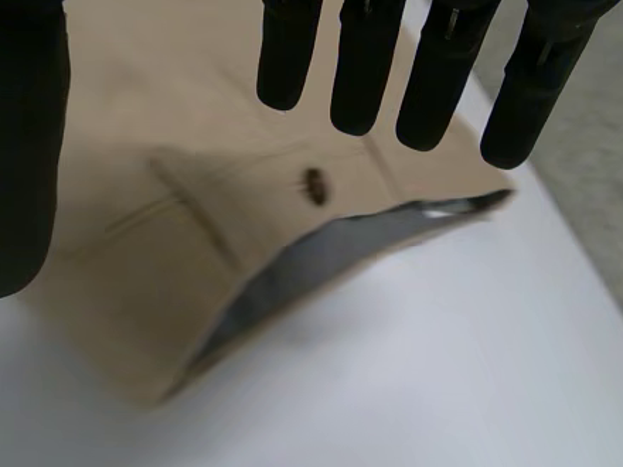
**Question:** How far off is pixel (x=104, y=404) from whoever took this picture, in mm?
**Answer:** 160 millimeters

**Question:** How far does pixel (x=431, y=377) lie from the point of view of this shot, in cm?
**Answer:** 27.7 centimeters

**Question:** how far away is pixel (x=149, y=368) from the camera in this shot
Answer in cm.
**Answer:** 17.5 centimeters

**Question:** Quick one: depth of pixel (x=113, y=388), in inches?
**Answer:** 6.5 inches

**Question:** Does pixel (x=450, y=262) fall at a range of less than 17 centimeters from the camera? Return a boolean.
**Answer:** false

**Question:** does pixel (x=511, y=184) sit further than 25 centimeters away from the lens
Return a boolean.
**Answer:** true

